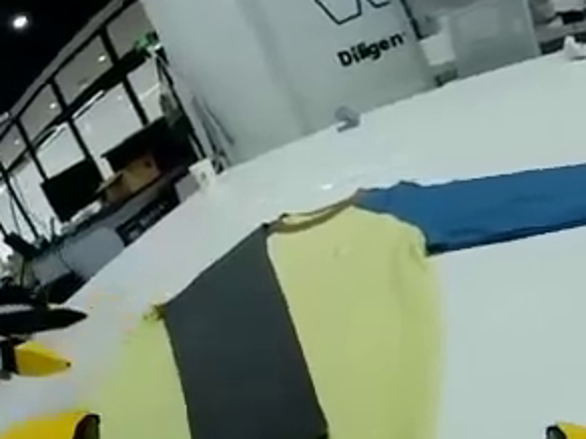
The camera sees the spot at 568,271 at a depth of 238 millimeters.
The estimated distance from the spot at 310,59 to the spot at 197,373 is 2826 millimeters.
Checking the spot at 318,81 against the spot at 31,399, the farther from the camera turns out to be the spot at 318,81.
Comparing the spot at 197,373 and the spot at 310,59, the smaller distance from the camera belongs to the spot at 197,373.
The spot at 308,301 and the spot at 382,103 differ in depth, and the closer of them is the spot at 308,301.
Taking depth into account, the spot at 318,81 and the spot at 308,301 are 2758 millimeters apart.
